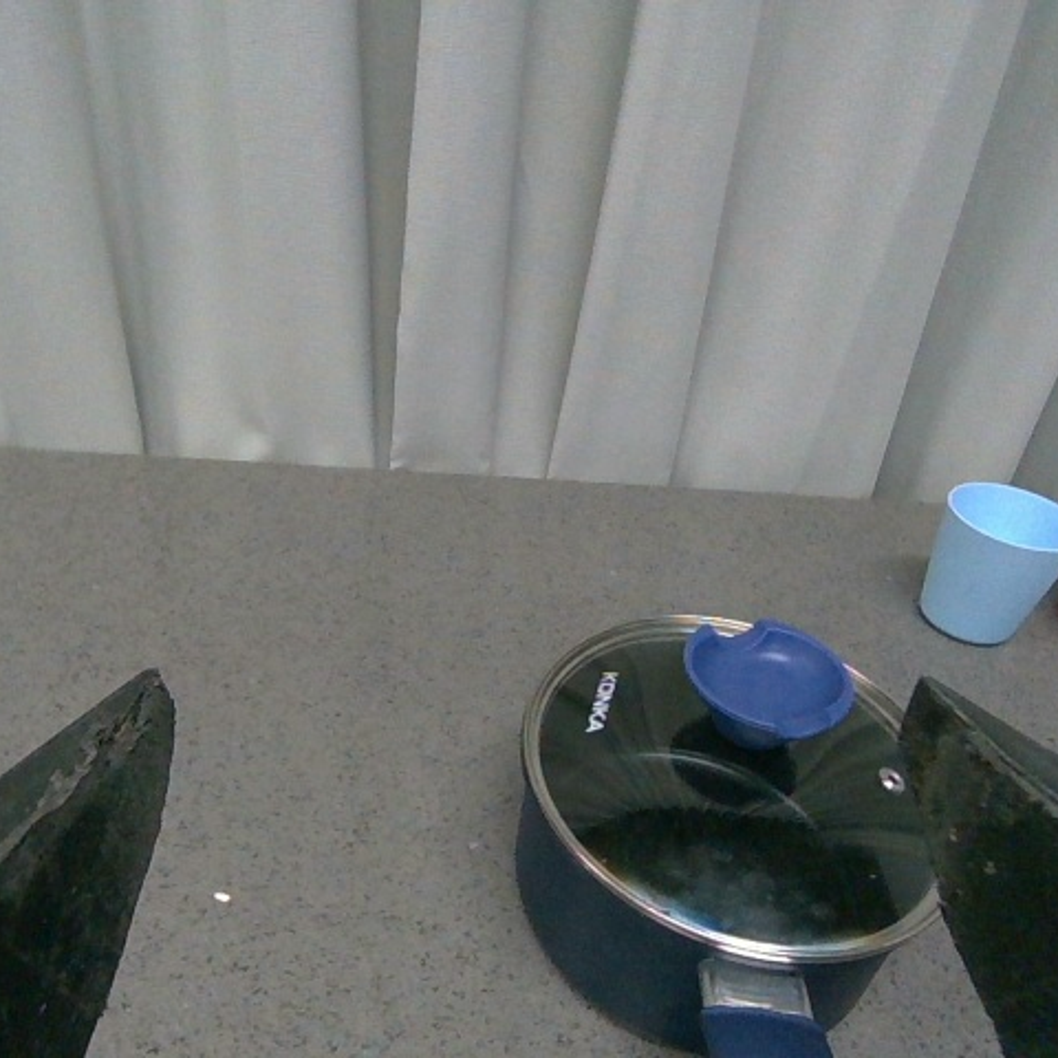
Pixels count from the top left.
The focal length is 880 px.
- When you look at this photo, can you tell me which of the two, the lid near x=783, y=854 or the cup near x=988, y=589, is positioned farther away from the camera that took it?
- That would be the cup.
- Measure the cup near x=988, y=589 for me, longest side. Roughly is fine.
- 0.10 metres, roughly.
